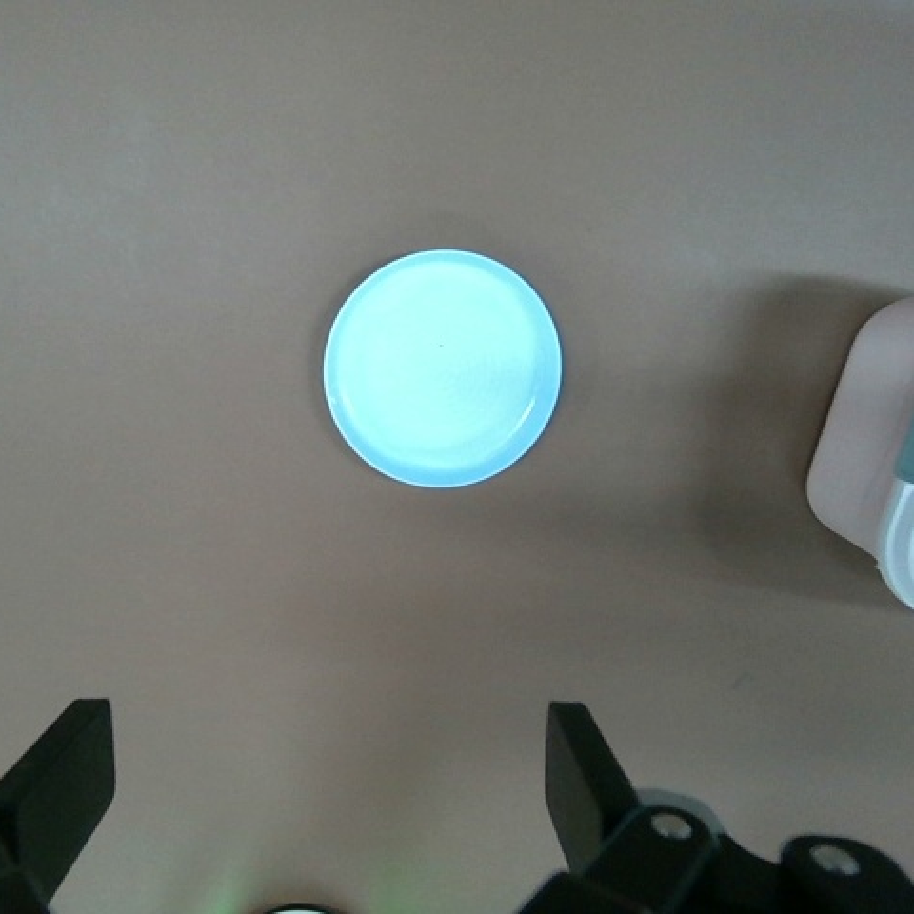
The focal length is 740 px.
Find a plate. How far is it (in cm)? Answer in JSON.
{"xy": [442, 370], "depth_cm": 58.8}
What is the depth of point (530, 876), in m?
0.706
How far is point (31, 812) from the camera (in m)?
0.117
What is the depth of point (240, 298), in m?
0.579
